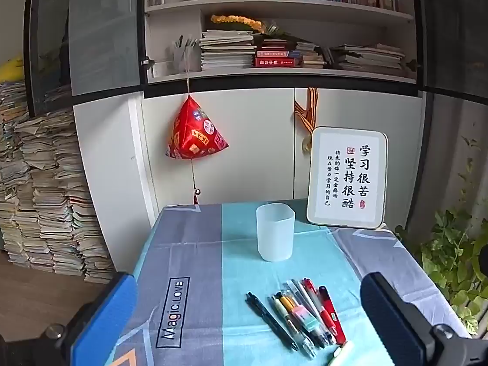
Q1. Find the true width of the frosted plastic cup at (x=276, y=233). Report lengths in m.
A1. Around 0.072 m, I'd say.

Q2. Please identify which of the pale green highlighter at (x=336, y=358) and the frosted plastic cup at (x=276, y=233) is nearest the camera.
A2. Pretty sure it's the pale green highlighter.

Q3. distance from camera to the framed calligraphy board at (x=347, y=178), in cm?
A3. Looks like 61.8 cm.

